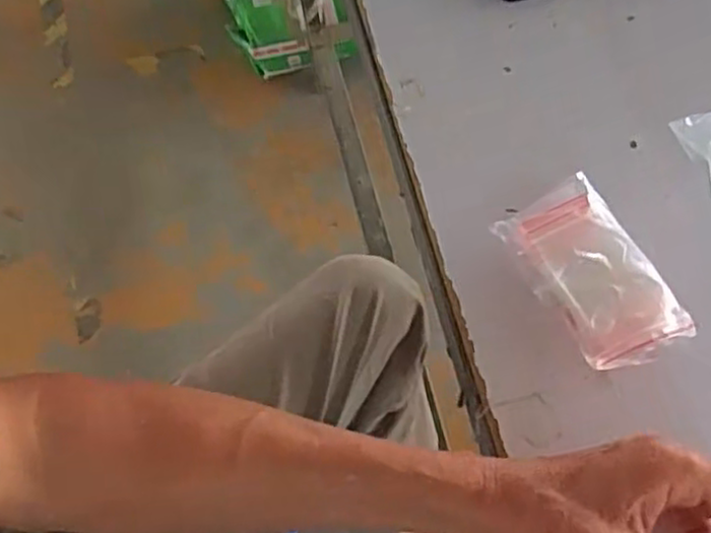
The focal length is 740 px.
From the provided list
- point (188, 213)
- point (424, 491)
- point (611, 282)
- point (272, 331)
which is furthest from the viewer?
point (188, 213)

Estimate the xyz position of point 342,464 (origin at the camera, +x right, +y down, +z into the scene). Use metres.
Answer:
(-0.005, 0.094, 0.346)

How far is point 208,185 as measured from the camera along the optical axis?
140.2 cm

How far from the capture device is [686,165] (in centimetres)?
47.5

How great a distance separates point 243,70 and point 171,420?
122.3cm

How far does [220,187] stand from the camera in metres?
1.39

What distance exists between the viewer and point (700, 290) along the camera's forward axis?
1.582 ft

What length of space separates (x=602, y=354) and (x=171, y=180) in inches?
46.26

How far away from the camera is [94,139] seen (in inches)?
58.83

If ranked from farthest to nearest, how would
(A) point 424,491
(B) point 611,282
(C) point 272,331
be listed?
(C) point 272,331 > (B) point 611,282 > (A) point 424,491

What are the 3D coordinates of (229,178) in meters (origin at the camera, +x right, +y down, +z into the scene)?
(-0.231, -0.162, 1.387)

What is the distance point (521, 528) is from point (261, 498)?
0.12 meters

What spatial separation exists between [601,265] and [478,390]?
101mm

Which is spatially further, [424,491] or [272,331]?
[272,331]

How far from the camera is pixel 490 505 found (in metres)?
0.33

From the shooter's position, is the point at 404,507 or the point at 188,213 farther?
the point at 188,213

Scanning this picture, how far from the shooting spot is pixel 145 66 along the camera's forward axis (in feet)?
4.94

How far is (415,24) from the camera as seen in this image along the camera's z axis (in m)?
0.54

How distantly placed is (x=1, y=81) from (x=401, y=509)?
1.56 meters

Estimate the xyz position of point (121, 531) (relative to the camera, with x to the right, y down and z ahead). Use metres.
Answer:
(-0.114, 0.131, 0.364)

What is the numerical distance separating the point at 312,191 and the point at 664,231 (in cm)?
88.8

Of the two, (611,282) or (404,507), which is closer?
(404,507)

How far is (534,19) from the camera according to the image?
521mm
